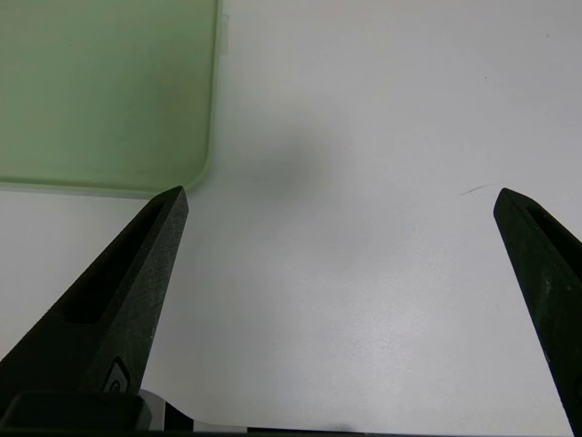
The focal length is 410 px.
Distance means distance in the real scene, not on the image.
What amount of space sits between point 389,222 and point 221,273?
0.131m

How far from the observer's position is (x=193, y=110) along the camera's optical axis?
30.4 centimetres

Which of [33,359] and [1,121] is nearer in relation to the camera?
[33,359]

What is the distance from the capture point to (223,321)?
29.9 centimetres

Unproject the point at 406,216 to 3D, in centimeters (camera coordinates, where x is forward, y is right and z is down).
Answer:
(30.0, 8.6, -0.1)

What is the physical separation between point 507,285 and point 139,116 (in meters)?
0.304

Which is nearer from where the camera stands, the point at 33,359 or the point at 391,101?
the point at 33,359

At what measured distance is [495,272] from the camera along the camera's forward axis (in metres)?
0.298

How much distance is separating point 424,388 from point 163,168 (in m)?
0.254

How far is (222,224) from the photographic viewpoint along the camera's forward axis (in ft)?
0.989

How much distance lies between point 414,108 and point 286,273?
0.158 metres

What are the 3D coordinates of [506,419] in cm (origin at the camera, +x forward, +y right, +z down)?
(29.4, 16.2, 15.1)

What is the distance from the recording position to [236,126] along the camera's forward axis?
30.3 centimetres

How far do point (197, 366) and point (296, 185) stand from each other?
6.00 inches

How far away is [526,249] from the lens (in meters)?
0.098

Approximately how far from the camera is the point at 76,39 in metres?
0.306

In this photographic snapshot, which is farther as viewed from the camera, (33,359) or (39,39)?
(39,39)

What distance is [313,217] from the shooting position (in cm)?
30.1

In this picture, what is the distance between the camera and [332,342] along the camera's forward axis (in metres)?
0.298

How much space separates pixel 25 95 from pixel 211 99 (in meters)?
0.139

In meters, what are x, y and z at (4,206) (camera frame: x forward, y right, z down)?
(0.303, -0.211, -0.009)
